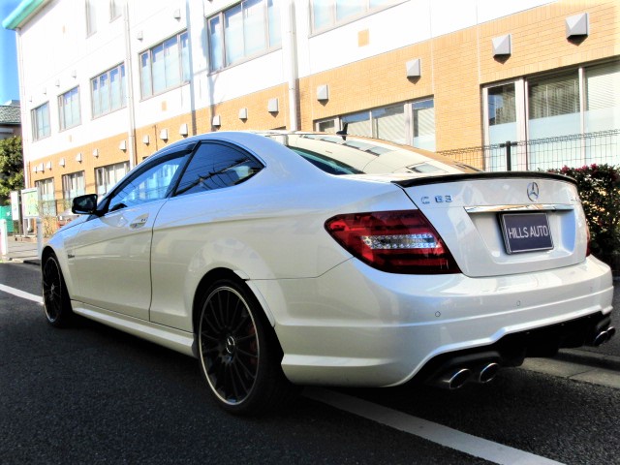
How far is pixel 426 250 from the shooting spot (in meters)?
2.48

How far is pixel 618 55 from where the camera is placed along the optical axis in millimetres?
8562

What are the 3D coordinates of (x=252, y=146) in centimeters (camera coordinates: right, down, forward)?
(-35, -52, 338)

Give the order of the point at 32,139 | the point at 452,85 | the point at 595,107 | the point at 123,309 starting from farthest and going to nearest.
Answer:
the point at 32,139
the point at 452,85
the point at 595,107
the point at 123,309

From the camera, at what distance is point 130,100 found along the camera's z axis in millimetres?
19688

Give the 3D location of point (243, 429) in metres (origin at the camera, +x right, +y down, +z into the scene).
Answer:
(-0.35, 1.05, 2.99)

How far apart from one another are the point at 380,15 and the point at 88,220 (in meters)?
8.89

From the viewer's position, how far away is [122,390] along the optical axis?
145 inches

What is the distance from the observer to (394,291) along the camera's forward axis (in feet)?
7.92

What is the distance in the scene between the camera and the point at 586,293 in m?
2.91

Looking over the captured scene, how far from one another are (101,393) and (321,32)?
436 inches

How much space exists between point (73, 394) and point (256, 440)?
4.86 feet

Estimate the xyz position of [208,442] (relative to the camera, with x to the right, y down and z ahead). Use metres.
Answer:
(-0.52, 1.07, 2.86)

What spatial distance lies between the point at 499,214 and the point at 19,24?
31050mm

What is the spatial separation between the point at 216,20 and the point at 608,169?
12.3m

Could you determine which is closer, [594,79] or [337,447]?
[337,447]

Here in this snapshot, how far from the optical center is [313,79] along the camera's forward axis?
13.4 meters

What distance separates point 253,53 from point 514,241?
13.3 m

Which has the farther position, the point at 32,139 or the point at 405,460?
the point at 32,139

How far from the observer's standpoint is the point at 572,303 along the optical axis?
2.82 m

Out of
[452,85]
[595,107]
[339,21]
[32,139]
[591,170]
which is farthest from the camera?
[32,139]

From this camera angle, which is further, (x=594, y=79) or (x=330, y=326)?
(x=594, y=79)

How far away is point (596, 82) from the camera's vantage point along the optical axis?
29.4 ft
